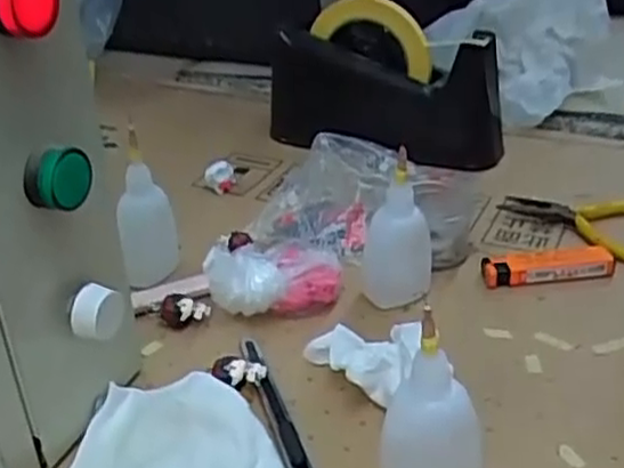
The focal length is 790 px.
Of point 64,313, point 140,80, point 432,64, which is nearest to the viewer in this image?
point 64,313

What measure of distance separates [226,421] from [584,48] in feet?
1.82

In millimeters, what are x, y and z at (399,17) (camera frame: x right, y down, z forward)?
(74, -183, 674)

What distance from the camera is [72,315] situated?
0.37 m

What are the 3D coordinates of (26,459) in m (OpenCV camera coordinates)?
(-0.136, 0.107, 0.375)

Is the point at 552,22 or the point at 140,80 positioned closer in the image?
the point at 552,22

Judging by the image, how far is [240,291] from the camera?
1.578 ft

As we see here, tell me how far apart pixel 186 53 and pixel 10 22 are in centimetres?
74.8

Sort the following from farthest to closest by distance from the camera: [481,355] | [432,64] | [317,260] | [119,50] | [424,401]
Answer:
1. [119,50]
2. [432,64]
3. [317,260]
4. [481,355]
5. [424,401]

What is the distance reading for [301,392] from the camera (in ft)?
1.42

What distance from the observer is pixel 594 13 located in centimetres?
74.8

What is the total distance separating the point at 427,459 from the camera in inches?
13.30

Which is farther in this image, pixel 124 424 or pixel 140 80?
pixel 140 80

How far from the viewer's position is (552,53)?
2.470ft

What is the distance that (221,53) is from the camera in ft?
3.23

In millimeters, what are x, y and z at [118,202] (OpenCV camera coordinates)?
(-125, -20, 511)

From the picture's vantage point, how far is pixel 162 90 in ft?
2.94

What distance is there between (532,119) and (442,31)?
0.13 m

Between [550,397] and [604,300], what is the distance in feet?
0.34

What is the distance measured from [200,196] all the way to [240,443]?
31.9 cm

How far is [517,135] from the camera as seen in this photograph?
0.72 metres

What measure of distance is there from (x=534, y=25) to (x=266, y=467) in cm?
53.1

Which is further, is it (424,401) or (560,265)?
(560,265)
